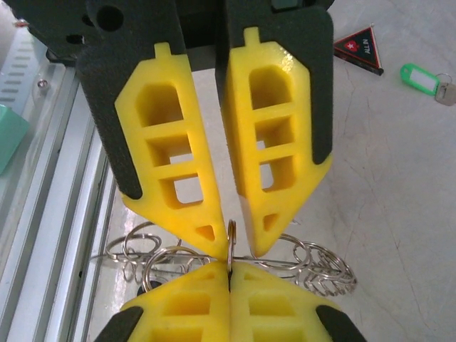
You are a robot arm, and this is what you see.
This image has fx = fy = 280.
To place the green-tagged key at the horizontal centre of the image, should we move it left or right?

Left

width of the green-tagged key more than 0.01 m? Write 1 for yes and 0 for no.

1

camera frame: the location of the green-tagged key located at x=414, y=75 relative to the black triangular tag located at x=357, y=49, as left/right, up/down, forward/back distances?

Right 0.054 m; down 0.033 m; back 0.014 m

